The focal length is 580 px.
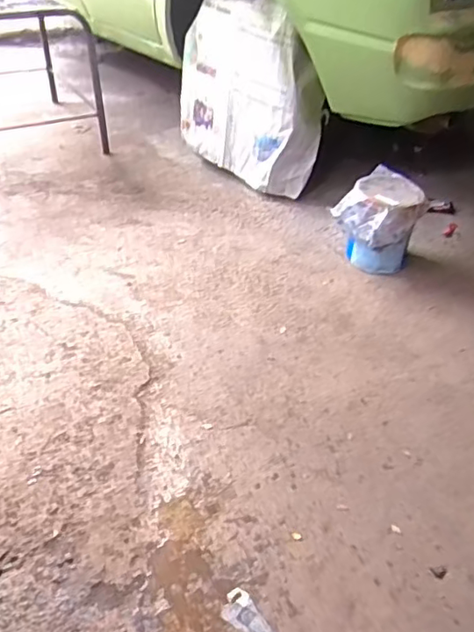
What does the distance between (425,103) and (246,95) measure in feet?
1.934

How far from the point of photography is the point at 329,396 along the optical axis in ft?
3.805

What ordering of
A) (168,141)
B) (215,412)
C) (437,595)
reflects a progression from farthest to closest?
(168,141), (215,412), (437,595)

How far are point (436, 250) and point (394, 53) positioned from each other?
51.5 cm

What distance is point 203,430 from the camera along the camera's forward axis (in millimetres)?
1084

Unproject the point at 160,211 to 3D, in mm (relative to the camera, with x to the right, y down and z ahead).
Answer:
(-233, -318, 1778)

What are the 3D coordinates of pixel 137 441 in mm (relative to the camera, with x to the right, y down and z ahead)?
(-182, 229, 1061)

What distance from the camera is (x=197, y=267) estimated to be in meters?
1.537

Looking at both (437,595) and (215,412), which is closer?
(437,595)

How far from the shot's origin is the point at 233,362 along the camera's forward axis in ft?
4.062

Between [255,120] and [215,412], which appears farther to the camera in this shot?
[255,120]

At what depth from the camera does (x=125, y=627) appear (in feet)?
2.632

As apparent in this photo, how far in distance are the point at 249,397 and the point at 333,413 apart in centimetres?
16.7

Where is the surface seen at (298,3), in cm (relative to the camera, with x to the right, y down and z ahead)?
(16.8, -84.9, 159.9)

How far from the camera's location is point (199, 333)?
4.320 feet

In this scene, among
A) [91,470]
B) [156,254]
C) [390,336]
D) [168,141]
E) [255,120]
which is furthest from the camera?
[168,141]

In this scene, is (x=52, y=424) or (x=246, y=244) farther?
(x=246, y=244)

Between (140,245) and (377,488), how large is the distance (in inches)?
37.29

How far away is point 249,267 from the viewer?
154.2 centimetres

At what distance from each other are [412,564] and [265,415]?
373 millimetres

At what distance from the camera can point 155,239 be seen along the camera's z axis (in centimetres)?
164.3

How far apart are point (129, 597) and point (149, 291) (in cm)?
76.8

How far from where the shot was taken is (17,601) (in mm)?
821
